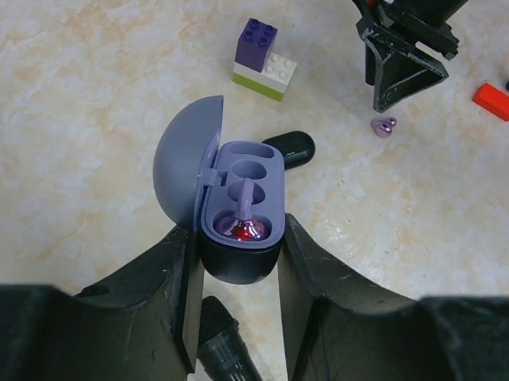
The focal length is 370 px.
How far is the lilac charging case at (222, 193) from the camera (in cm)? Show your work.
Physical size ≈ 4.5 cm
Endpoints: (179, 225), (279, 152)
Size in pixels = √((279 - 179)² + (225 - 152)²) = 124 px
Distance = focal length · physical size / size in pixels = 370 · 4.5 / 124 = 13.4 cm
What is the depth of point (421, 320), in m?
0.03
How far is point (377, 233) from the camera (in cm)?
40.1
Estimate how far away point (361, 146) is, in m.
0.43
